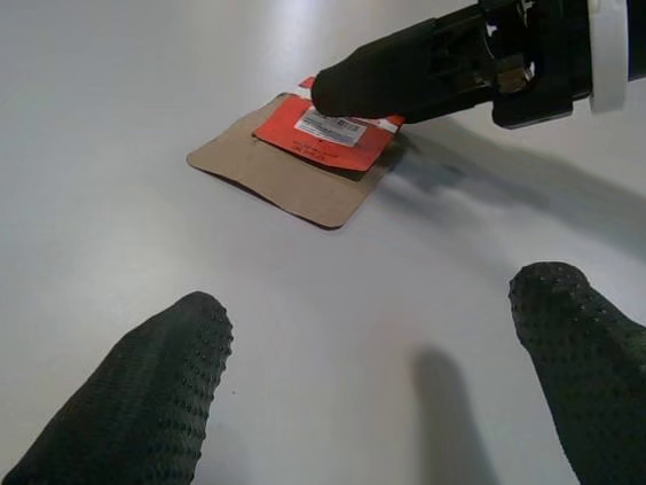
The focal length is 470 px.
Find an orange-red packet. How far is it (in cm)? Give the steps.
Location: (348, 143)
Opposite edges: (279, 105), (382, 151)
Apparent size = sqrt((382 - 279)^2 + (151 - 105)^2) = 113 px
Real size ≈ 5.4 cm
Distance from the camera = focal length * real size / apparent size = 470 * 5.4 / 113 = 22.5 cm
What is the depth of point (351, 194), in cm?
19.2
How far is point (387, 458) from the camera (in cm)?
12.0
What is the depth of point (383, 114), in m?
0.178
